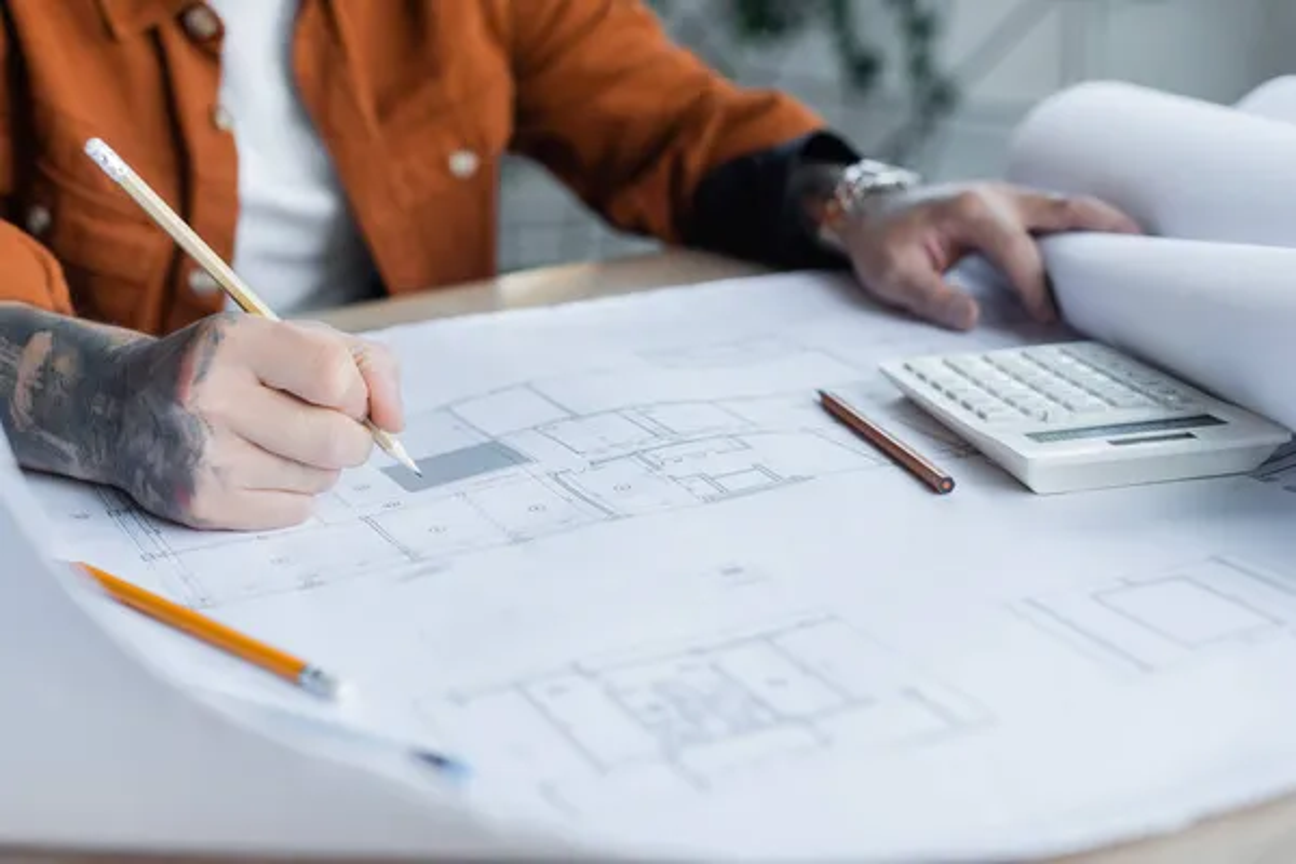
**Question:** What's the range from the camera to the white calculator @ 1085,415, in inches?
**Answer:** 38.2 inches

**Question:** From where this photo was taken, how far away is pixel 236,217, in inches?
**Answer:** 51.0 inches

**Question:** Compare the wristwatch with pixel 1193,331: which one is closer to the camera?
**Answer:** pixel 1193,331

**Question:** Which has the larger depth value, pixel 625,111 or pixel 694,515?
**Answer:** pixel 625,111

